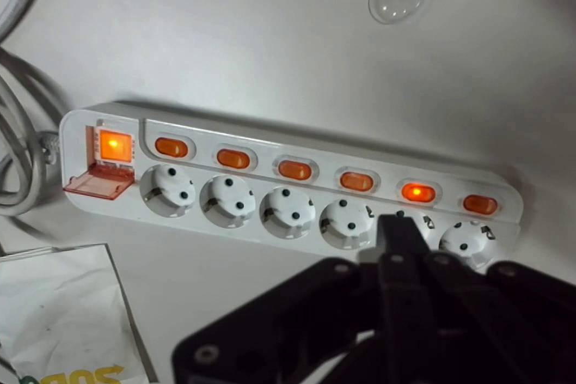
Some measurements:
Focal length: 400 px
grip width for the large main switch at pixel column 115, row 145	2.3 cm
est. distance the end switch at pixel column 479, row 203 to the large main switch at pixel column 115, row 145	25.1 cm
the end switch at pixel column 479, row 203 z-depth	27.2 cm
